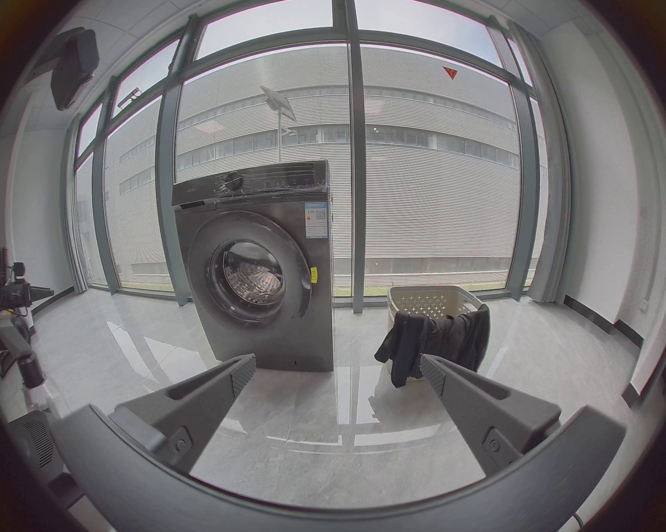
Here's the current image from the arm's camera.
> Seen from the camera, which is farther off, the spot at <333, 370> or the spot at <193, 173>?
spot at <193, 173>
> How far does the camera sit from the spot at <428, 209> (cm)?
112.4
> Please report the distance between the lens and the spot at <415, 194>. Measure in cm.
109.7
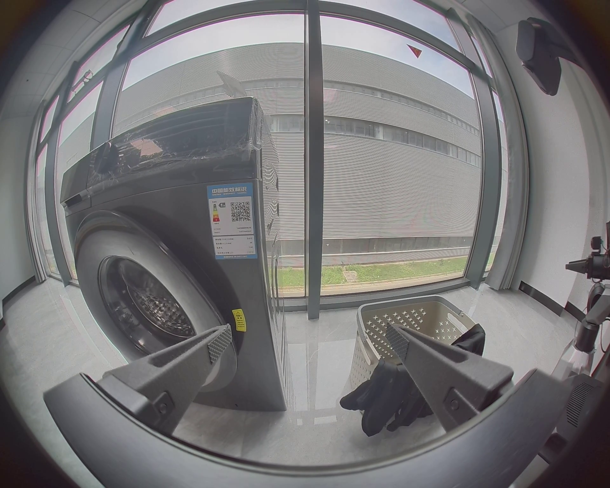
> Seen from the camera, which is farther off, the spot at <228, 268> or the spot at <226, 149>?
spot at <228, 268>
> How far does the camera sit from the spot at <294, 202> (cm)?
84.2
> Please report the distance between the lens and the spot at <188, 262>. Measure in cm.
21.1
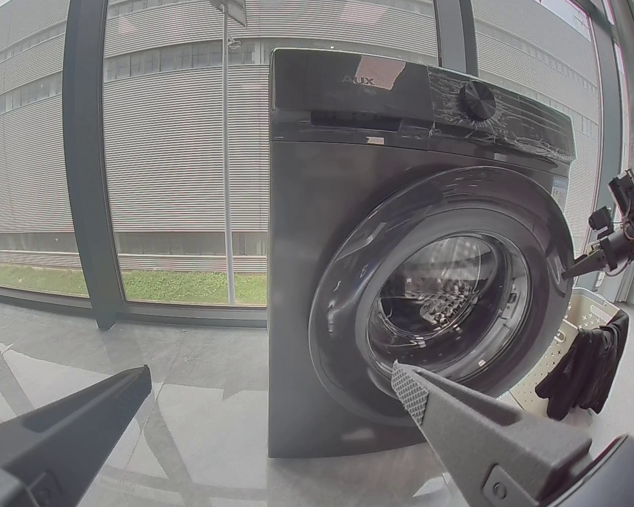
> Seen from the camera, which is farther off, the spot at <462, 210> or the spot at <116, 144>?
spot at <116, 144>
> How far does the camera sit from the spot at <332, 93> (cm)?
28.3
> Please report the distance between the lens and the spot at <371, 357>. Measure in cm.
43.1
